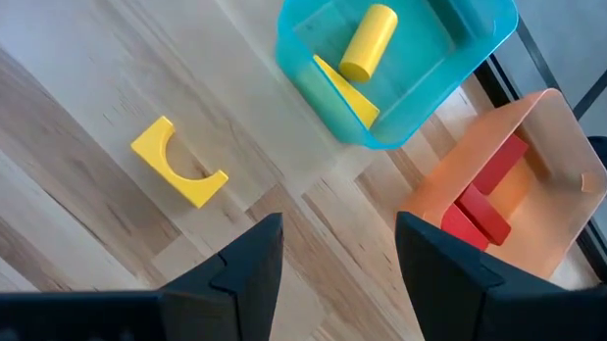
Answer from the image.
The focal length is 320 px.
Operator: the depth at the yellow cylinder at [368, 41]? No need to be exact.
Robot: Roughly 261 millimeters.
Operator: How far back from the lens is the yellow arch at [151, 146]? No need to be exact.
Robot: Around 210 millimeters.
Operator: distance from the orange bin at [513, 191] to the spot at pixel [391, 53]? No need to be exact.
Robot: Approximately 208 millimeters.
